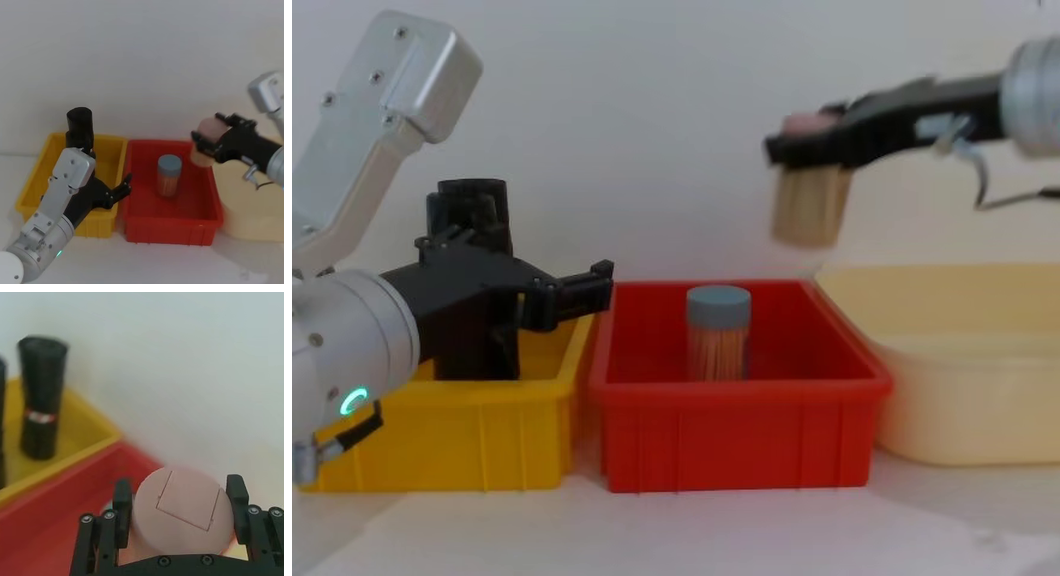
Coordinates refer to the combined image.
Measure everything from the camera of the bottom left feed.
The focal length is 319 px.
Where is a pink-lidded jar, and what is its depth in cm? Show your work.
Location: (182, 508)
Edges: (132, 517), (230, 505)
Span in pixels = √((230 − 132)² + (517 − 505)²) = 99 px
True span ≈ 4.4 cm
Distance from the camera = focal length × true span ÷ span in pixels = 319 × 4.4 ÷ 99 = 14.2 cm
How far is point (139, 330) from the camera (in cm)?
35.3
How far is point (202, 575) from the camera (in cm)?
9.8
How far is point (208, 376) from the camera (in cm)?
32.6
